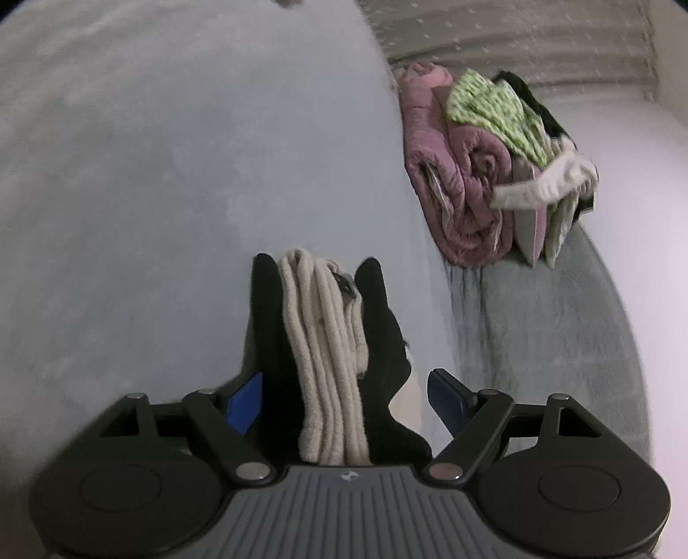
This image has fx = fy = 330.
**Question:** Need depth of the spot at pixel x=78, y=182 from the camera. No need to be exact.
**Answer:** 10 centimeters

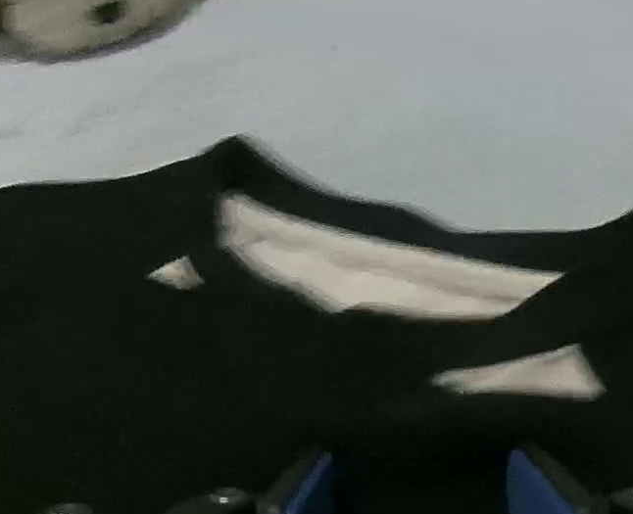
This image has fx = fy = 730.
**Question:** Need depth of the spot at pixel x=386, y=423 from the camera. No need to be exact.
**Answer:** 15 centimeters

